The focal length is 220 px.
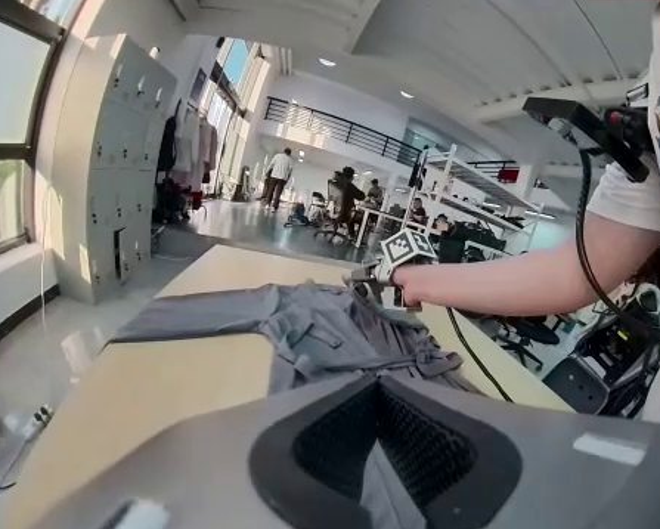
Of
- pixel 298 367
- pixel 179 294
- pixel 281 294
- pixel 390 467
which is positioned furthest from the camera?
pixel 281 294

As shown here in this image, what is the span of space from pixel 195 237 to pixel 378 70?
113.90 inches

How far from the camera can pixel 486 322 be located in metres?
2.557

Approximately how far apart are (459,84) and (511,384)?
10.537ft

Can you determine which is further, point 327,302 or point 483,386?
point 327,302

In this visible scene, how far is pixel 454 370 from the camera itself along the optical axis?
0.428 m

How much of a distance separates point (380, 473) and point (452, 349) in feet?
1.390

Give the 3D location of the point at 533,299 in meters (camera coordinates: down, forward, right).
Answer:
(0.045, 0.211, 0.258)

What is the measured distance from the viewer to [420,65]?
1962 millimetres

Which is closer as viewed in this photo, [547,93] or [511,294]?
[511,294]

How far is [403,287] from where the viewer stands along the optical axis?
1.338 ft

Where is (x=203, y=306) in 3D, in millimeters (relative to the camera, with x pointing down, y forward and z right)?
(94, 488, -293)

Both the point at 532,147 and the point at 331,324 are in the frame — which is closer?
the point at 331,324

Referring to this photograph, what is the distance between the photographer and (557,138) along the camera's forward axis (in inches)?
72.47

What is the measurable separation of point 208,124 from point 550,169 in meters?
5.480

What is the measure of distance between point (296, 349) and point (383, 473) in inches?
10.57

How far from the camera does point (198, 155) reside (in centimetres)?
269.1

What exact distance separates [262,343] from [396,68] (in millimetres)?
3088

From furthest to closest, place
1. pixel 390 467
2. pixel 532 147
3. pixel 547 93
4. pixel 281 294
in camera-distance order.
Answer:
pixel 532 147 → pixel 547 93 → pixel 281 294 → pixel 390 467

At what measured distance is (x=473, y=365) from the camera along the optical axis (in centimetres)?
46.7

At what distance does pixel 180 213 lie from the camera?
288.8 centimetres

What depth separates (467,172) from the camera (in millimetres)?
2215

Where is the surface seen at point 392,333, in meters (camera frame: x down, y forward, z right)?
(0.177, 0.538, 0.155)
